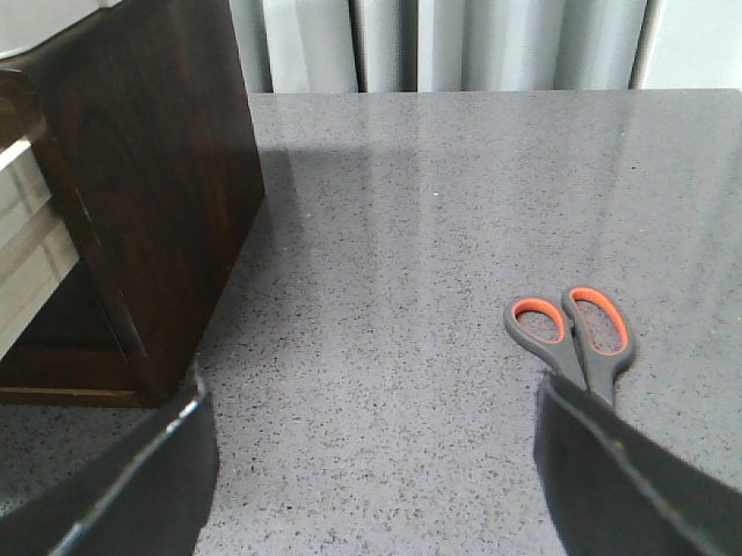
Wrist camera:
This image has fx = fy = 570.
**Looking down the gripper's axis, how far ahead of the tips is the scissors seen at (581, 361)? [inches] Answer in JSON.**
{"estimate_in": 8.1}

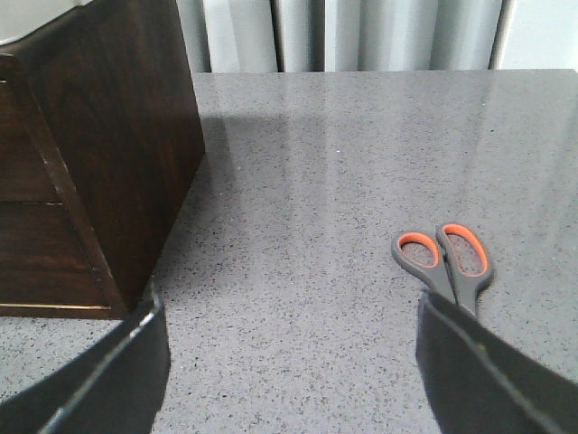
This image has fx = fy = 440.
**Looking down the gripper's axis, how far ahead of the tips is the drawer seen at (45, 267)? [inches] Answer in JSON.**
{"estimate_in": 7.1}

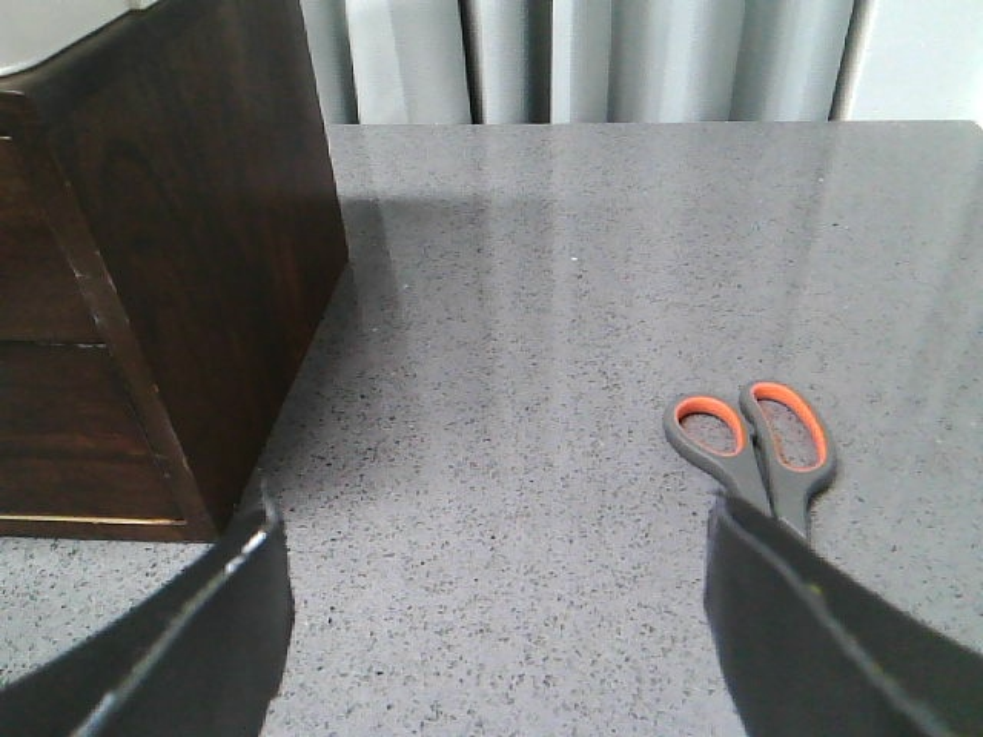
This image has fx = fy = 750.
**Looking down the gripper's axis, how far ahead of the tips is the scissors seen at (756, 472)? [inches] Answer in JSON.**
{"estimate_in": 8.1}

